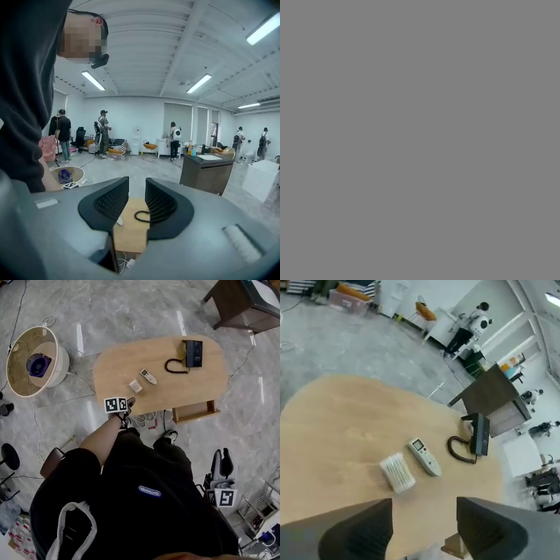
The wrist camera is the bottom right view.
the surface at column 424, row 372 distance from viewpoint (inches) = 66.6
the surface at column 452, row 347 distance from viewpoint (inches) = 108.9
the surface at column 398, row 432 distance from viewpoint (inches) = 13.3
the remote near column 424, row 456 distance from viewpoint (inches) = 12.5
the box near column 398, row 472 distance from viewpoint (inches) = 9.1
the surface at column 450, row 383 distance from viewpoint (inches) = 81.0
